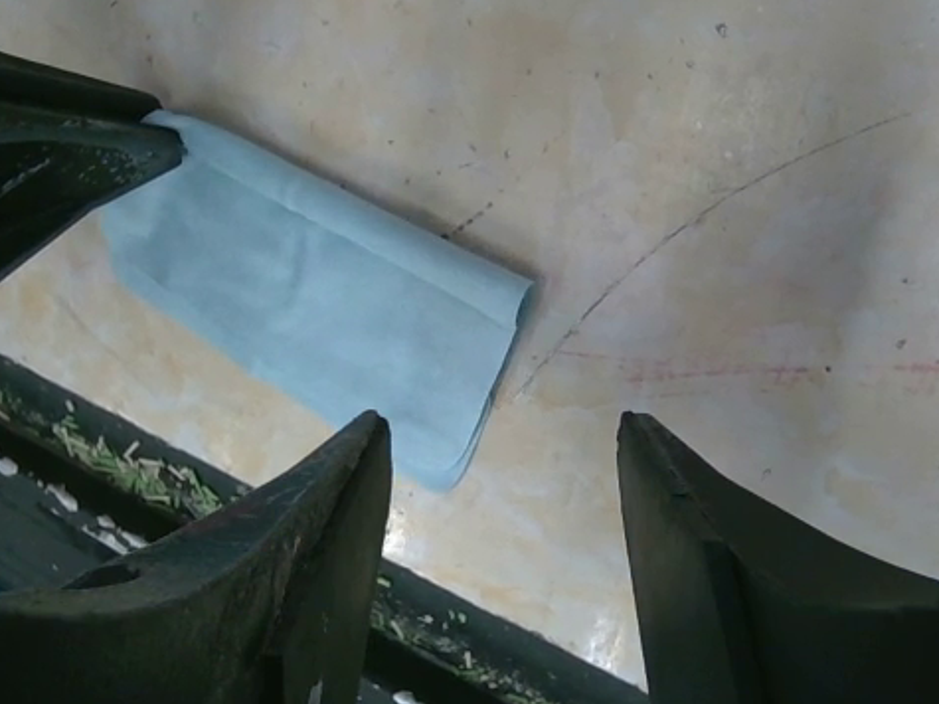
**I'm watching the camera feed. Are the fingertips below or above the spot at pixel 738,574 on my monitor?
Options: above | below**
above

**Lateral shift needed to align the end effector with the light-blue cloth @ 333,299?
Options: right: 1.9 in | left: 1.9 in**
left: 1.9 in

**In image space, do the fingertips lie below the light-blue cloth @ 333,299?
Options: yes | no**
yes

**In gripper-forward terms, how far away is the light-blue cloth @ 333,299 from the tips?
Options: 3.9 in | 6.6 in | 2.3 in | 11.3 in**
2.3 in

